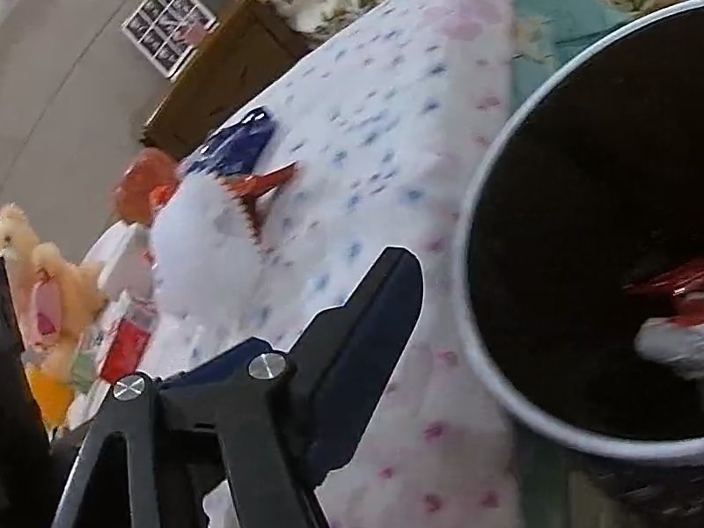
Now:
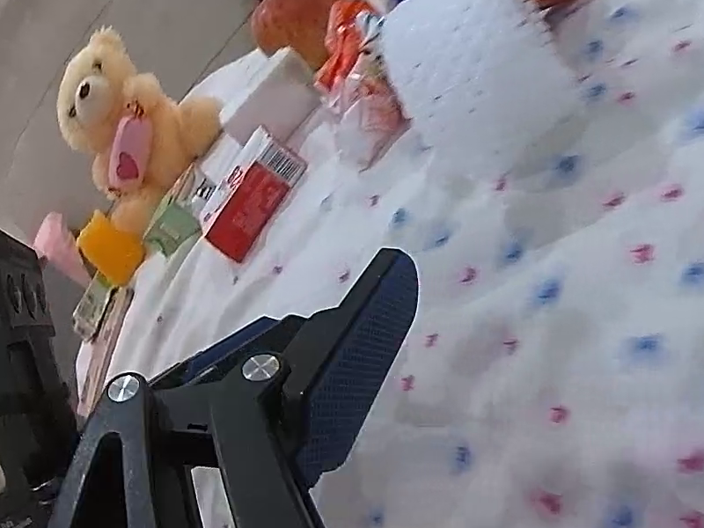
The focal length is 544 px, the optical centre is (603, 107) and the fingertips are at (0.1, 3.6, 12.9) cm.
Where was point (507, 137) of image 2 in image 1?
[227, 299]
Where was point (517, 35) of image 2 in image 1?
[206, 241]
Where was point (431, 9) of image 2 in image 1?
[168, 218]
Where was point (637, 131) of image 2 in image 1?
[293, 289]
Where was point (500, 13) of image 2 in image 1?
[198, 224]
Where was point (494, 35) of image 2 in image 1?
[194, 243]
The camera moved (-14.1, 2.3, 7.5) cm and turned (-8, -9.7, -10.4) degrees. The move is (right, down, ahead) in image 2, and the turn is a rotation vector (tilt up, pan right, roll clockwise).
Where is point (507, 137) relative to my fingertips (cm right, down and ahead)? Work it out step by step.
Same point in image 1: (227, 299)
Lens distortion: too large to triangulate
Depth by eye: about 19.2 cm
Right of the camera = (x - centre x) * depth / focal length = (507 - 603) * 19.2 / 544 = -3.4 cm
Down from the camera = (y - centre y) * depth / focal length = (137 - 107) * 19.2 / 544 = 1.1 cm
From the fingertips = (right, down, depth) - fingertips = (-3.4, 1.1, 19.2) - (0.1, 3.6, 12.9) = (-3.5, -2.5, 6.3) cm
Between the fingers? no
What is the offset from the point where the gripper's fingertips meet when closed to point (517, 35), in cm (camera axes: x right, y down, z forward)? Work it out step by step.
Same point in image 1: (206, 241)
Lens distortion: too large to triangulate
Depth by eye: about 18.2 cm
Right of the camera = (x - centre x) * depth / focal length = (517 - 603) * 18.2 / 544 = -2.9 cm
Down from the camera = (y - centre y) * depth / focal length = (35 - 107) * 18.2 / 544 = -2.4 cm
From the fingertips = (right, down, depth) - fingertips = (-2.9, -2.4, 18.2) - (0.1, 3.6, 12.9) = (-3.0, -6.0, 5.3) cm
Between the fingers? no
